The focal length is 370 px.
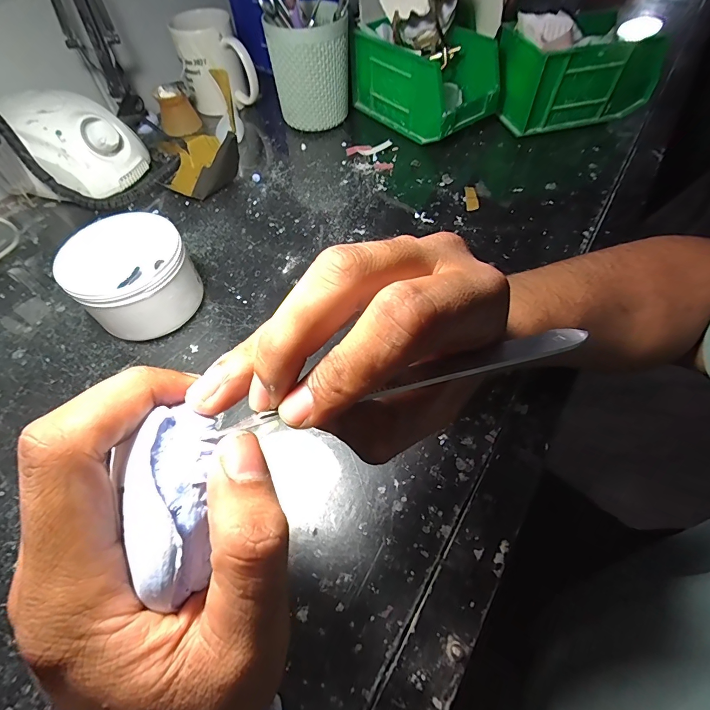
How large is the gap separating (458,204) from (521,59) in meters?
0.20

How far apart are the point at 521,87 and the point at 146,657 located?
58.0 cm

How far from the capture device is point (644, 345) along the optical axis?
247 mm

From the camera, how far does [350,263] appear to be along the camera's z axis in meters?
0.11

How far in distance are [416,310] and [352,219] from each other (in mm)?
326

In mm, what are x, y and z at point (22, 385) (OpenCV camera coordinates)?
(-268, 24, 299)

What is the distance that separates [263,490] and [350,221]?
0.34 meters

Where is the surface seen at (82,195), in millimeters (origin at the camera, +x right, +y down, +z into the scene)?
(-297, -174, 405)

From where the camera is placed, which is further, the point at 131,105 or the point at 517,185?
the point at 131,105

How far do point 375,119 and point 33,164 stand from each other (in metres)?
0.40

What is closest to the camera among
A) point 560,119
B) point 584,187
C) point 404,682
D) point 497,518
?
point 404,682

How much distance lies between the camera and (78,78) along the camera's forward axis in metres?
0.48

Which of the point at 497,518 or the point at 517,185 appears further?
the point at 517,185

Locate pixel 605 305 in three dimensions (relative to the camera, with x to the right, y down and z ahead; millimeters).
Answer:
(154, -31, 230)

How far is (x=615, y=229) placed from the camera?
38.3 cm

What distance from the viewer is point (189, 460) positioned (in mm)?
109

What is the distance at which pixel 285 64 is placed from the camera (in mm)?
430

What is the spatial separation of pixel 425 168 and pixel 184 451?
0.43 meters

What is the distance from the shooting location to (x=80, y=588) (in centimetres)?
9.3

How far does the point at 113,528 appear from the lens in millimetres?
101

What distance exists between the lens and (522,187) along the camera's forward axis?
405 millimetres

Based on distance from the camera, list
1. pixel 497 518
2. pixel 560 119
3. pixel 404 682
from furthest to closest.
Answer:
pixel 560 119 > pixel 497 518 > pixel 404 682

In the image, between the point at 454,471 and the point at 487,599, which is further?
the point at 454,471
